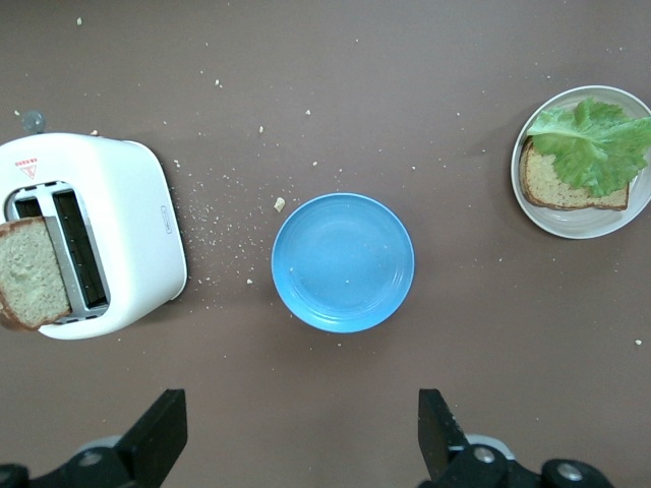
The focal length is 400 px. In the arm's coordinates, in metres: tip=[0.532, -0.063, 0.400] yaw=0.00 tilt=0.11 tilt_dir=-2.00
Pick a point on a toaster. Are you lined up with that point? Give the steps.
Toaster: at (133, 224)
Spot straight below the gripper: (335, 238)
Offset right in the picture ≈ -0.223 m
Offset up in the picture ≈ 0.039 m
Picture right, in the arm's axes = (cos(yaw), sin(yaw)) = (cos(0.00), sin(0.00)) = (1.000, 0.000)
Picture up, in the arm's axes = (-sin(yaw), cos(yaw)) = (0.000, 1.000)
Move = offset right * picture right + offset up * picture up = -0.223 * (1.000, 0.000) + 0.039 * (0.000, 1.000) = (-0.223, 0.039) m
Target = tip + move = (0.532, -0.063) + (-0.223, 0.039) = (0.309, -0.024) m
Length of the move = sqrt((-0.223)^2 + 0.039^2) = 0.226 m
Lined up (within 0.02 m)? 0.226 >= 0.02, so no
